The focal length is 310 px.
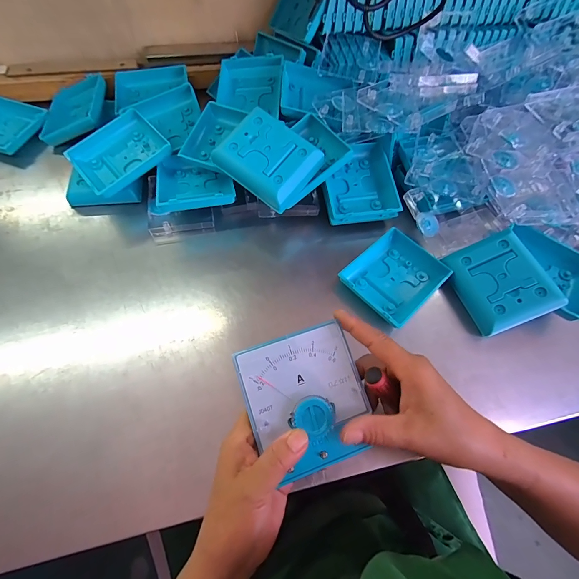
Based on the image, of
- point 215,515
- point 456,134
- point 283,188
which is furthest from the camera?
point 456,134

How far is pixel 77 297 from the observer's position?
0.377 meters

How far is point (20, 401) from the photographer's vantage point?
0.325 m

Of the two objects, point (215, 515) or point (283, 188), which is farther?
point (283, 188)

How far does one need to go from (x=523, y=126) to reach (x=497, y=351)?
0.314 m

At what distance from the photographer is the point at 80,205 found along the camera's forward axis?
1.435ft

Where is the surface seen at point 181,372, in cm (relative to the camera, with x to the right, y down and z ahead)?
(-11.7, 8.9, 34.5)

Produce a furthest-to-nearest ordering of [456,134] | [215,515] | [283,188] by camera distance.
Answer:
1. [456,134]
2. [283,188]
3. [215,515]

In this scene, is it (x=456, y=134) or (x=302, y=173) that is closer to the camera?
(x=302, y=173)

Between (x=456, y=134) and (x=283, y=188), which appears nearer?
(x=283, y=188)

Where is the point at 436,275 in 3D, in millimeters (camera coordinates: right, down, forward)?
(188, -18, 397)

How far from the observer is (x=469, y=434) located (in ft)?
0.772

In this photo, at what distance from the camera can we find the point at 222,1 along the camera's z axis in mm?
524

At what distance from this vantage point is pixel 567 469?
25.5cm

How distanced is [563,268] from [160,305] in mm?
508

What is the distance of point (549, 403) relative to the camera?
1.152 feet

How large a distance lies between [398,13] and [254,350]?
0.558 m

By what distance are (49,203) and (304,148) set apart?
365mm

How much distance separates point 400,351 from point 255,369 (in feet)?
0.396

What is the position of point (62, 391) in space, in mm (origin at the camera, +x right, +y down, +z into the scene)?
(-234, 105, 331)

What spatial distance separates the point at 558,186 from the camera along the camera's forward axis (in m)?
0.397

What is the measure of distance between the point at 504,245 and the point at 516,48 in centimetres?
37.1

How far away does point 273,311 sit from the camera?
1.253ft
